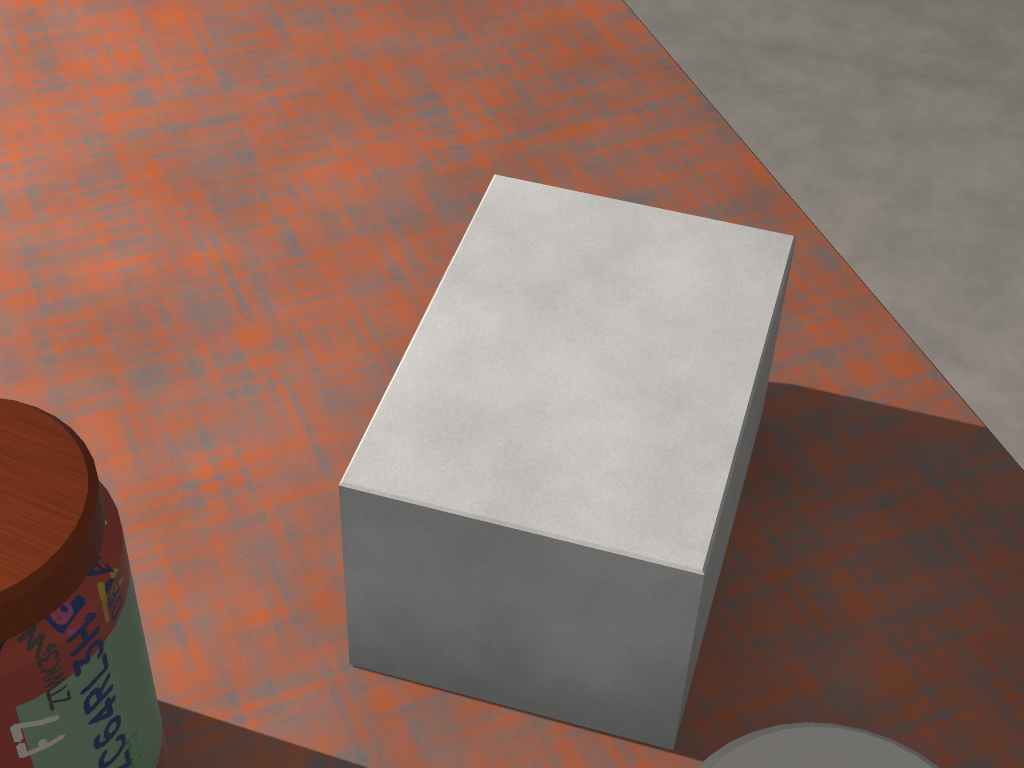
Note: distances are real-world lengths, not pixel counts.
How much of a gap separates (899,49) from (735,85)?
8.51 inches

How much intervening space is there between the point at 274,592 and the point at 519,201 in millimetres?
140

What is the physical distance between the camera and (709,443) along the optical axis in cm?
43.7

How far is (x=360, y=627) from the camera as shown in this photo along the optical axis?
46.3 centimetres

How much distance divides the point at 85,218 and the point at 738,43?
4.650ft

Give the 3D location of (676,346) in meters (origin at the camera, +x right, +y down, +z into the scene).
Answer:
(0.046, -0.010, 0.464)

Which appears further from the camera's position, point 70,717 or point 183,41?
point 183,41

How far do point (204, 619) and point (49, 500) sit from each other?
0.131 m

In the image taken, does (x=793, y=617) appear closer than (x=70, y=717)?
No

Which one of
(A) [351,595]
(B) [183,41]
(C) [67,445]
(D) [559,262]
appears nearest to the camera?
(C) [67,445]

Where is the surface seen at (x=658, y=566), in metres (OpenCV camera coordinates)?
(0.036, 0.045, 0.409)

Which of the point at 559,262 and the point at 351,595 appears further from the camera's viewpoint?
the point at 559,262

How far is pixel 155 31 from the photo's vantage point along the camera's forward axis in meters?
0.710

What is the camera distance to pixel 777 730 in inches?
16.78

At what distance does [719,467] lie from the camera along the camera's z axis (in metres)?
0.431

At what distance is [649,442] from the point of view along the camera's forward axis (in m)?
0.437

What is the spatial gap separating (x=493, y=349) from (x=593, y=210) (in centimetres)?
7.0

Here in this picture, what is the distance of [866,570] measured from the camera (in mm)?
510

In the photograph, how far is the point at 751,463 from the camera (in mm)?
540

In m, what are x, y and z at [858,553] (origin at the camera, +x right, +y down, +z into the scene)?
(0.107, 0.053, 0.514)

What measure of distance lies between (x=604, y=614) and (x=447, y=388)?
0.244 feet

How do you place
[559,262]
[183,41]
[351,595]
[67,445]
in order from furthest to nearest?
[183,41] > [559,262] > [351,595] > [67,445]

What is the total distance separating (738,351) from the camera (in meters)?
0.463
